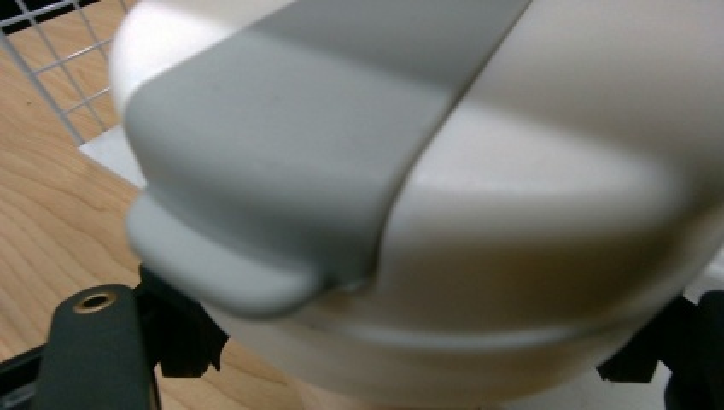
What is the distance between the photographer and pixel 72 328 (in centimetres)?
6.0

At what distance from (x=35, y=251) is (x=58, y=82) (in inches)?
8.03

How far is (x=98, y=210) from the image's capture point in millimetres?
221

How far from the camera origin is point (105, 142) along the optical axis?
241 millimetres

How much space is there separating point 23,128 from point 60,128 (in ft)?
0.101

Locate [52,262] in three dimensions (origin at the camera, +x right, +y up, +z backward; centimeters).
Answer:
(-16.6, -3.1, -19.7)

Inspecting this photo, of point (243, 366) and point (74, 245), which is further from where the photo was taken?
point (74, 245)

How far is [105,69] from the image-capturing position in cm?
34.1

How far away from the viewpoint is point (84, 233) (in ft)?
0.686

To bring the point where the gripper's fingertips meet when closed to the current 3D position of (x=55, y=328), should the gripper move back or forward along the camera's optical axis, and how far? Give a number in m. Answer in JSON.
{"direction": "back", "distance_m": 0.052}

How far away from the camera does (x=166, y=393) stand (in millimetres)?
149

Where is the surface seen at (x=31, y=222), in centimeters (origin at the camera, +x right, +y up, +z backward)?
(-19.4, -1.1, -21.7)

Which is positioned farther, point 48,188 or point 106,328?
point 48,188

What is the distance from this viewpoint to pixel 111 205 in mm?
223

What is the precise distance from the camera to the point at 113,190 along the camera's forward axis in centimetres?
23.1

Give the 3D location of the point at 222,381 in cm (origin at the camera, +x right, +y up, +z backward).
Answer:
(-5.7, -7.3, -15.1)

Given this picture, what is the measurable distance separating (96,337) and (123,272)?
0.155 m

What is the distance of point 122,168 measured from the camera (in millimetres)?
223

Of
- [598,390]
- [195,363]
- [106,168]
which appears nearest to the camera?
[195,363]

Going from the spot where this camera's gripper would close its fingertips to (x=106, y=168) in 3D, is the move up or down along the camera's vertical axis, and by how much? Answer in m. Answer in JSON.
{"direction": "up", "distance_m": 0.029}

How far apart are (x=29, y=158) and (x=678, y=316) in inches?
13.90

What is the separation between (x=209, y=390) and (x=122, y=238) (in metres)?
0.107

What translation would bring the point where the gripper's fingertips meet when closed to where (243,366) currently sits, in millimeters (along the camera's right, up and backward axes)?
(-58, -61, -43)

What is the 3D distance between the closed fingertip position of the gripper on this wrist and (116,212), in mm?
187

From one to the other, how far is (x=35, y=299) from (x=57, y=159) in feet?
0.385

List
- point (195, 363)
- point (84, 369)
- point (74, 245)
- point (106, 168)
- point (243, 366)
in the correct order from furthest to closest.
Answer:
point (106, 168)
point (74, 245)
point (243, 366)
point (195, 363)
point (84, 369)

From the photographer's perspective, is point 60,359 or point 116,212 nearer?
point 60,359
